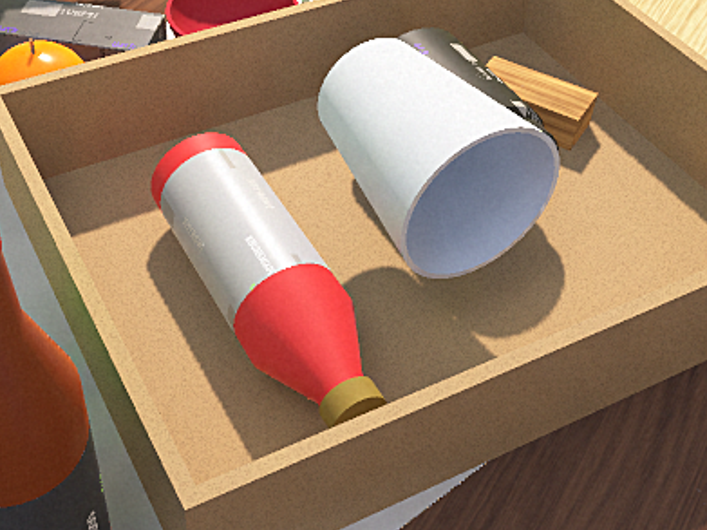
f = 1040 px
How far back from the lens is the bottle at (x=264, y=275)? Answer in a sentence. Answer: The distance between the lens and the bottle at (x=264, y=275) is 516 millimeters.
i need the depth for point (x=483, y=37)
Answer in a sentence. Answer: The picture puts point (x=483, y=37) at a depth of 757 millimeters.
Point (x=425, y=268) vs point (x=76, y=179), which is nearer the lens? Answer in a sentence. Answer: In the depth comparison of point (x=425, y=268) and point (x=76, y=179), the closer one is point (x=425, y=268).
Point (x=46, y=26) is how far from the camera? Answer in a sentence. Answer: From where the picture was taken, point (x=46, y=26) is about 689 millimeters away.
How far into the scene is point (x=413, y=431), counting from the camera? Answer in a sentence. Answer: Along the camera's viewing axis, point (x=413, y=431) is 461 millimeters out.
